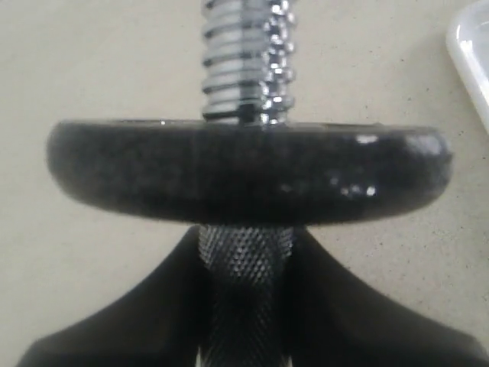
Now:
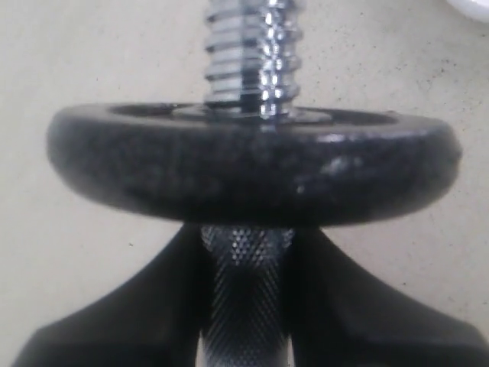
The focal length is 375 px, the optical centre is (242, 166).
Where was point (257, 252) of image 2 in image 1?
moved
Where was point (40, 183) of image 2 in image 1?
[74, 232]
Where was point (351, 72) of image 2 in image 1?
[441, 276]
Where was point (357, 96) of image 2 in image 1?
[441, 305]
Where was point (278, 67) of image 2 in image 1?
moved
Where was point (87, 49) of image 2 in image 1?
[172, 113]
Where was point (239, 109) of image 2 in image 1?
moved
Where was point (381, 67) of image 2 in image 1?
[472, 287]
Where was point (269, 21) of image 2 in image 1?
moved
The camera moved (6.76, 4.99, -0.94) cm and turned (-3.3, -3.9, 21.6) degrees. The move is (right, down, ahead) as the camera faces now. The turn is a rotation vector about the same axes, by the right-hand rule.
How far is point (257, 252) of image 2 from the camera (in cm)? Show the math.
Match in image 1: it moved, so can't triangulate
Depth: about 8.9 cm
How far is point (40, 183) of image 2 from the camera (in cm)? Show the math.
Match in image 1: (74, 232)
Lens distortion: small
Corrected for the turn = (74, 232) rotated by (3.3, 3.9, -21.6) degrees = (136, 259)
Disparity in x = 136 - 40 = 96 px
Pixels from centre = 136 - 242 = -106 px
Depth = (focal length * move right - pixels from centre * move ahead) / disparity = (375 * 6.76 - (-106) * (-0.94)) / 96 = (2535 - 99.64) / 96 = 2435.36 / 96 = 25.4 cm
